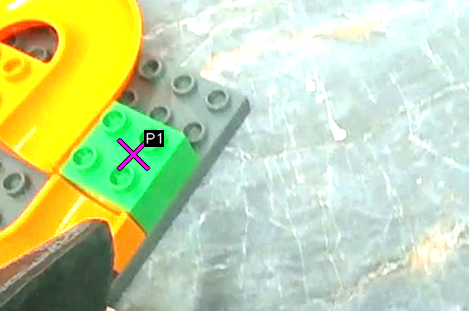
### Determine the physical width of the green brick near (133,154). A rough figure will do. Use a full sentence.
To fit around the green brick near (133,154), the fingers should spread 0.04 meters.

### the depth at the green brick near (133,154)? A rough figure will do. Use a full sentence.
Looking through the camera, the green brick near (133,154) is about 0.21 meters away.

